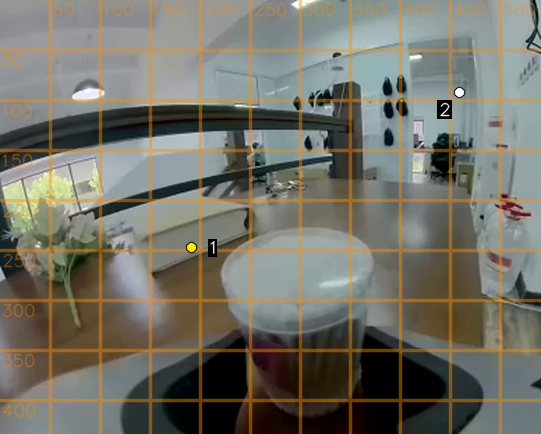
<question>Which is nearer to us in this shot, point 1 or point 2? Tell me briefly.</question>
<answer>Point 1, it seems.</answer>
